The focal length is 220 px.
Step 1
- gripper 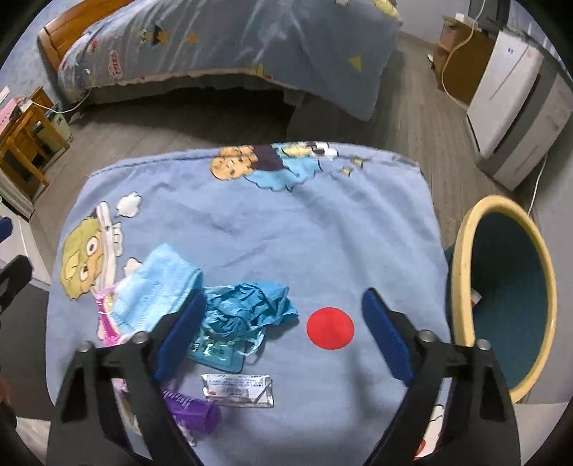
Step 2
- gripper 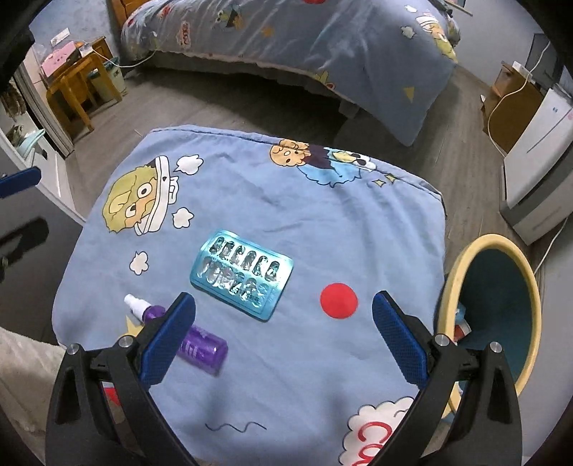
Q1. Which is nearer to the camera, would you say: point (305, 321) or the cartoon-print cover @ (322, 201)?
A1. point (305, 321)

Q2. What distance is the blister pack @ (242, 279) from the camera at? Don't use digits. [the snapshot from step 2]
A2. eight inches

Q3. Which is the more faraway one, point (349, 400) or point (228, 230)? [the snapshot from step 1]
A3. point (228, 230)

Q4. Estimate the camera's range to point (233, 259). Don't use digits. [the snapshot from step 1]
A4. eight inches

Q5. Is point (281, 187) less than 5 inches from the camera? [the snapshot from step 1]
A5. no

